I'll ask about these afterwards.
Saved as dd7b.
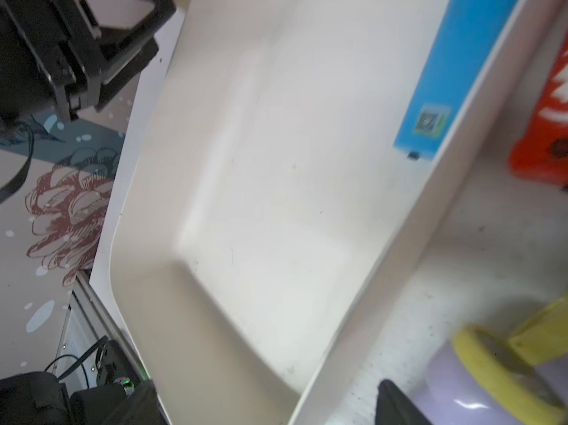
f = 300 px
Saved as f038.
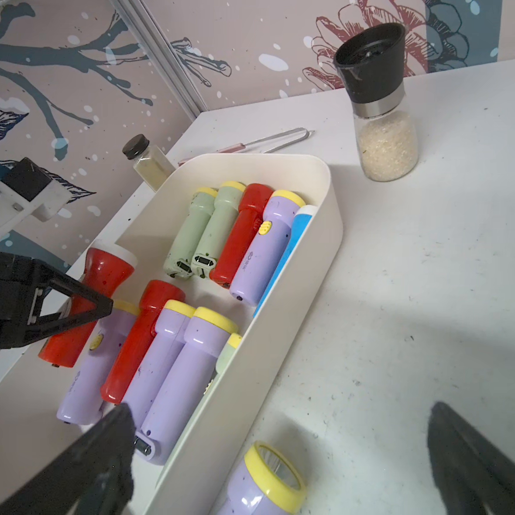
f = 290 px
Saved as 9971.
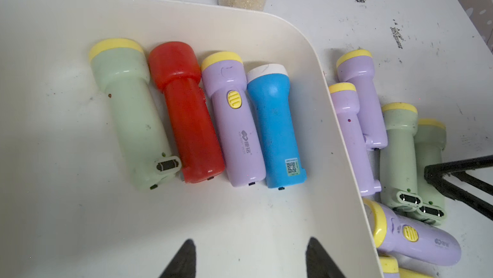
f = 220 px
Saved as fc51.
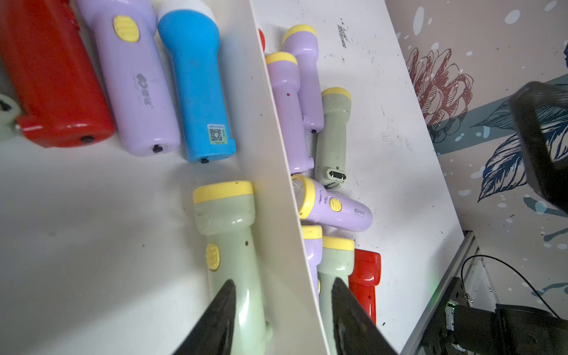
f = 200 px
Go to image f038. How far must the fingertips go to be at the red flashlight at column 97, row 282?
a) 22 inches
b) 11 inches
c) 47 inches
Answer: b) 11 inches
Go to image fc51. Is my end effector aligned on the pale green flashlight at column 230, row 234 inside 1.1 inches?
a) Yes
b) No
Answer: b) No
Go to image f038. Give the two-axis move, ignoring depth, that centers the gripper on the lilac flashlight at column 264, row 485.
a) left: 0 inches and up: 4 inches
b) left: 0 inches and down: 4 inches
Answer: b) left: 0 inches and down: 4 inches
